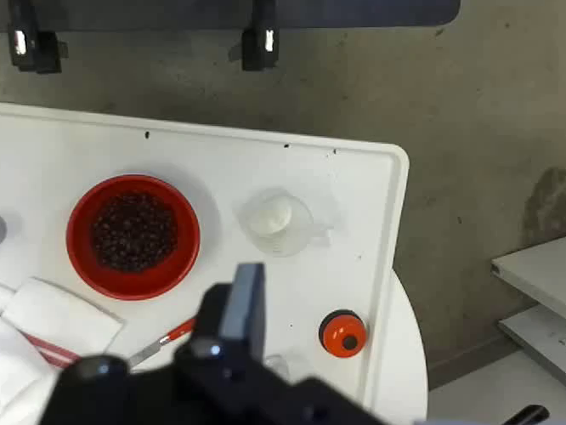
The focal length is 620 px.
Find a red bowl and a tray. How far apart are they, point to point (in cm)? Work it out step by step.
Red bowl: at (134, 286), depth ≈ 83.2 cm
Tray: at (152, 124), depth ≈ 81.4 cm
Difference in the image plane ≈ 21.5 cm
Depth difference = 83.2 - 81.4 = 1.8 cm
Distance = √(difference in the image plane² + depth difference²) = √(21.5² + 1.8²) = 21.6 cm
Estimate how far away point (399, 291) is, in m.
0.947
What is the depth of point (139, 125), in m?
0.811
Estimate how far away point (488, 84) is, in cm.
168.1
